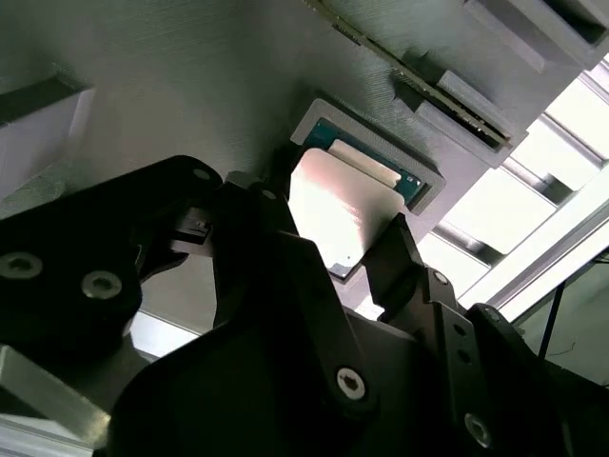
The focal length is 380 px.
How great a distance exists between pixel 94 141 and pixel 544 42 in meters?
0.156

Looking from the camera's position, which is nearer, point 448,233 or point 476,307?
point 476,307

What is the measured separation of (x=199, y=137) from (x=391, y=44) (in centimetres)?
7.6

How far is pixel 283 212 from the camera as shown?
112mm

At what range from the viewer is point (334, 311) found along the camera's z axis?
8.0cm

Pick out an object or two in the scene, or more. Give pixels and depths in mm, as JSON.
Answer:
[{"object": "cpu", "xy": [345, 194], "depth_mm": 142}]

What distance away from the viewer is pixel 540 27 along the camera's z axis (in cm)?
10.1

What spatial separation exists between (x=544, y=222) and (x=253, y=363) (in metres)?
0.156

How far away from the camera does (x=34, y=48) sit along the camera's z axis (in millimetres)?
126

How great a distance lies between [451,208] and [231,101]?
0.097 m

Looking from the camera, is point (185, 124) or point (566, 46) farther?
point (185, 124)

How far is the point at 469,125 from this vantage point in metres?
0.116

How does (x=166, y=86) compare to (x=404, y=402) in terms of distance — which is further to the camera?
(x=166, y=86)

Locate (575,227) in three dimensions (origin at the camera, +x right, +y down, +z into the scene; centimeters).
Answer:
(12.3, 0.1, 16.9)

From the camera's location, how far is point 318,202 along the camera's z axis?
0.470 ft

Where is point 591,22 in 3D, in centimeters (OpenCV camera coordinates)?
(7.9, -5.6, 10.3)

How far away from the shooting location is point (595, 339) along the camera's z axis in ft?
4.025

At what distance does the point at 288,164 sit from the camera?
143 mm
